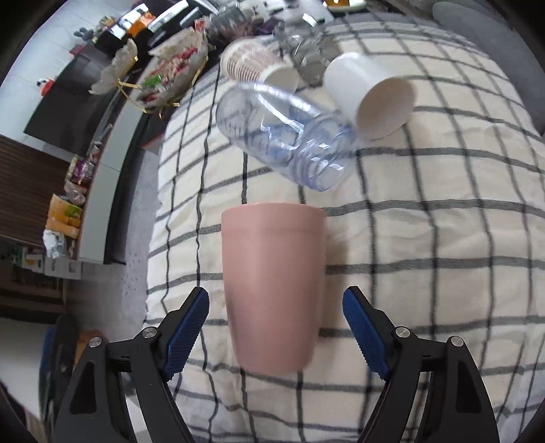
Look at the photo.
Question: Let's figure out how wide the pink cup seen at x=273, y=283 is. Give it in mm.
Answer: Approx. 64mm

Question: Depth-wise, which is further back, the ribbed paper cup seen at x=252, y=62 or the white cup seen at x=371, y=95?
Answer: The ribbed paper cup

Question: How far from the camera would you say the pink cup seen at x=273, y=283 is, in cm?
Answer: Approx. 11.5cm

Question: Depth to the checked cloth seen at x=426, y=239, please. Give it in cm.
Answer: Approx. 13.1cm

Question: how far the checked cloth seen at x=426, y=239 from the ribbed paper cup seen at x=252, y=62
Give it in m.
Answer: Approx. 0.246m

